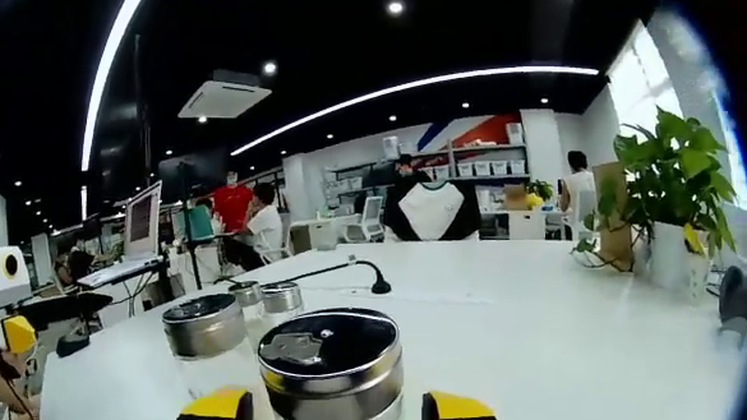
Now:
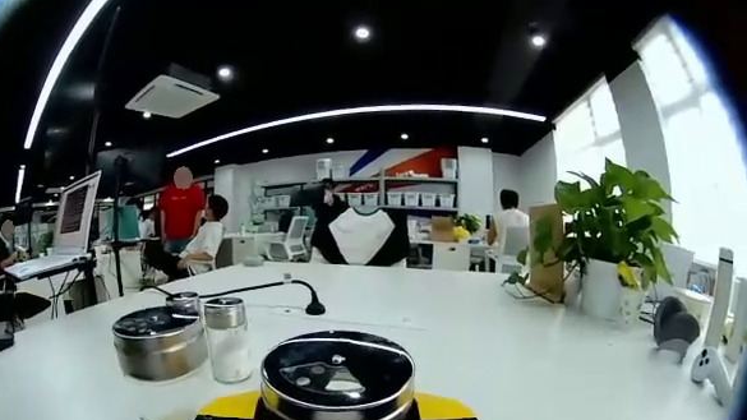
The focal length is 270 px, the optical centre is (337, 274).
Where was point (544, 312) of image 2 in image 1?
[613, 282]
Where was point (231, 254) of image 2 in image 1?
[309, 240]
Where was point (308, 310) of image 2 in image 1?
[374, 290]
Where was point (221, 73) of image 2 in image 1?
[266, 69]
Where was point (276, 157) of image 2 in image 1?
[342, 141]
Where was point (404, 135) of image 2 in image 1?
[465, 104]
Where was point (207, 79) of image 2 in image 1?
[254, 77]
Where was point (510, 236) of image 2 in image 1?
[583, 201]
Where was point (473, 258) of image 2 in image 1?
[548, 226]
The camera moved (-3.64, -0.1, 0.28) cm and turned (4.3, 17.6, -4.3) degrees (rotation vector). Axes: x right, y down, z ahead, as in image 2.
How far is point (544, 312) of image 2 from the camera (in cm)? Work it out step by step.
In image 1: (613, 282)
Lens distortion: too large to triangulate
Depth ~ 46.3 cm
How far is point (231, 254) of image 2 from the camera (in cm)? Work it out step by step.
In image 1: (309, 240)
Lens distortion: small
Corrected for the turn = (309, 240) rotated by (-4.3, -17.6, 4.3) degrees = (222, 253)
Disparity in x = 222 - 231 = -9 px, too small to triangulate
Depth ~ 341.2 cm
